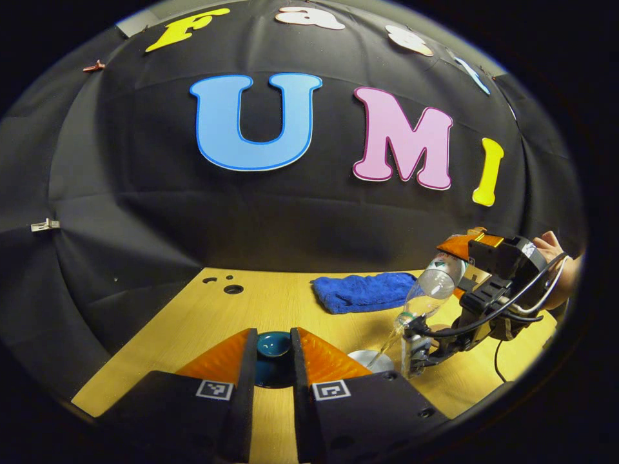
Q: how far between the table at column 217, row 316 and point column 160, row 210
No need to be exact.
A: 14 inches.
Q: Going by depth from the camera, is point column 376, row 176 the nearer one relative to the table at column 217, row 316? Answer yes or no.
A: No.
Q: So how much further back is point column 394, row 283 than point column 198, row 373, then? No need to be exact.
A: 19 inches.
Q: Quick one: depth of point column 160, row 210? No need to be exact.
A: 19 inches.
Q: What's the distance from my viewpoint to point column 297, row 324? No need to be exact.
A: 15 inches.
